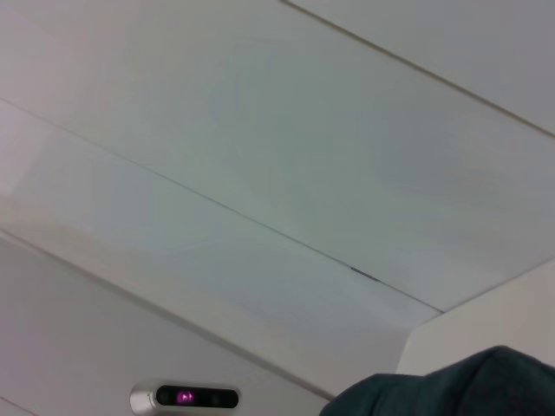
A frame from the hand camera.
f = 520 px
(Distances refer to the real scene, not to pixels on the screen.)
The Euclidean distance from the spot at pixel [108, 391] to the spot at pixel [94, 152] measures 795 mm.
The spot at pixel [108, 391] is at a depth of 1291 mm.
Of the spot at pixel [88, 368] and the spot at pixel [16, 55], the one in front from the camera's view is the spot at pixel [16, 55].
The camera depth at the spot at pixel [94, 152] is 716 mm.
